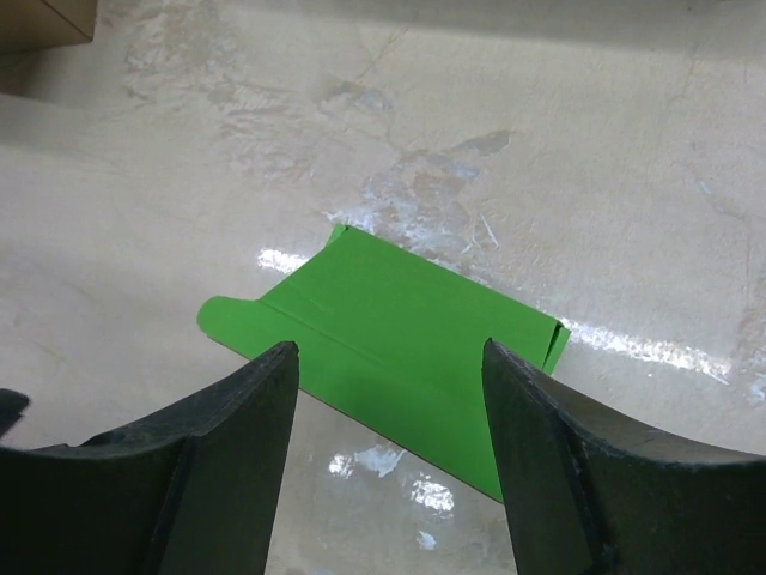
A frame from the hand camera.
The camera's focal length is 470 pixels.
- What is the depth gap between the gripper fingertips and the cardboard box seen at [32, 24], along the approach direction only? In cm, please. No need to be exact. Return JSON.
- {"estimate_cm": 26}
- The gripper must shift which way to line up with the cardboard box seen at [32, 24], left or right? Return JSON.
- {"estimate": "left"}
